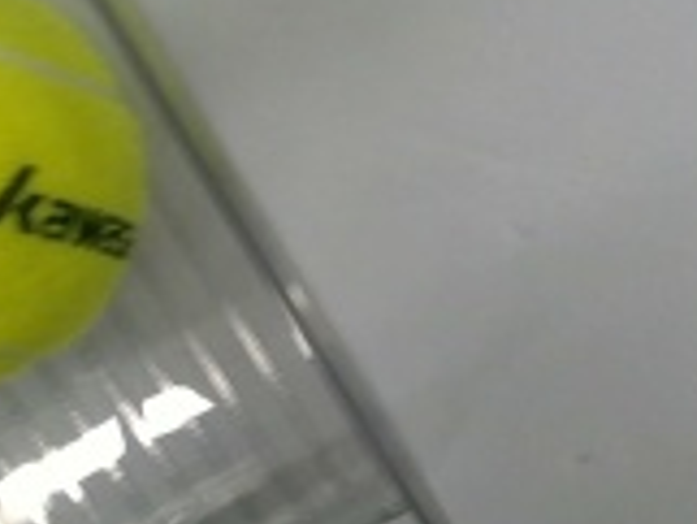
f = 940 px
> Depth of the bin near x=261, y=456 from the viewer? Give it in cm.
20.7 cm
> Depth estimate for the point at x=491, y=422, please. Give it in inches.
8.4 in
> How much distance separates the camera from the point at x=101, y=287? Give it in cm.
14.3 cm
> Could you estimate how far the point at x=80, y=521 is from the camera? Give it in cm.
20.4 cm
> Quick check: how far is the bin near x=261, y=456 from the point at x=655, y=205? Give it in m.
0.099 m
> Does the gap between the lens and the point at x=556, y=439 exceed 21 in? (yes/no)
No
